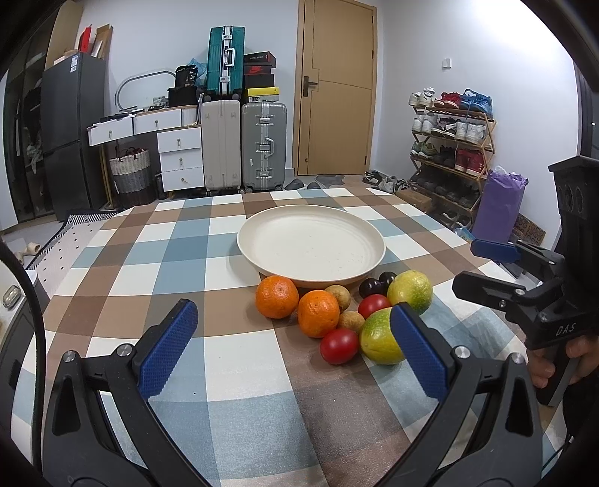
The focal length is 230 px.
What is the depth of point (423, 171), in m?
1.85
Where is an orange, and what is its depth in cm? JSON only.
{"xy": [319, 306], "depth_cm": 17.8}
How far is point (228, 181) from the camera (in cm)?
187.4
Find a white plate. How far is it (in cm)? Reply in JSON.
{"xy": [315, 245], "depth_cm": 32.3}
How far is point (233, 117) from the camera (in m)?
1.62
